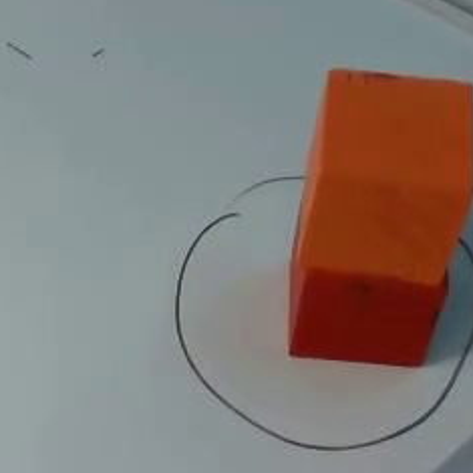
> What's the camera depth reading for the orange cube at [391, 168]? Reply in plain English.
Approximately 40.4cm.
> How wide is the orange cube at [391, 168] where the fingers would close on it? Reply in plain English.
I'd say 5.3cm.
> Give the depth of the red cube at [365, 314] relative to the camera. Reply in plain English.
45.3cm.
